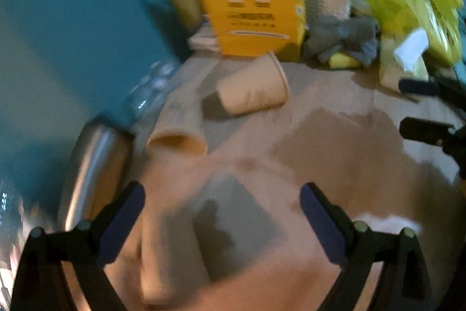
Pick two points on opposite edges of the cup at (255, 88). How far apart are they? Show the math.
True size ≈ 8.4 cm
Endpoints: (223, 107), (284, 73)
Apparent size = sqrt((284 - 223)^2 + (107 - 73)^2) = 70 px
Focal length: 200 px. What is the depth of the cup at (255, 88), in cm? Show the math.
Distance = focal length * true size / apparent size = 200 * 8.4 / 70 = 24.0 cm
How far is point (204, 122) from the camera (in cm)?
28.3
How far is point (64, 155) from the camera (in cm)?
23.9
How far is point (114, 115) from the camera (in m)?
0.298
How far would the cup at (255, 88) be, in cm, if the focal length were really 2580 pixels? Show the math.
Distance = focal length * true size / apparent size = 2580 * 8.4 / 70 = 309.6 cm
